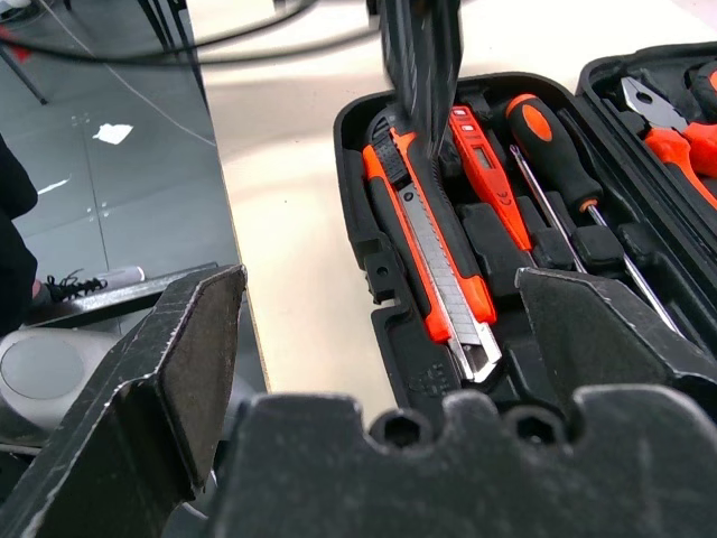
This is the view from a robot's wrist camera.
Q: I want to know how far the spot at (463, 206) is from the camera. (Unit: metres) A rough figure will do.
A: Roughly 0.22m
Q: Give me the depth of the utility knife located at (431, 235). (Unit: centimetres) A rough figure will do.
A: Roughly 21cm
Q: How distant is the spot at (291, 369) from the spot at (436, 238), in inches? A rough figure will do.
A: Roughly 3in
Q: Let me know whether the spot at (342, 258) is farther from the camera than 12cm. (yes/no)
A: Yes
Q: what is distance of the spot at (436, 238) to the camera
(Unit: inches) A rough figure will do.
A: Roughly 8in
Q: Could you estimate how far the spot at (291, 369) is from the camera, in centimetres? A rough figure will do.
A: Roughly 19cm
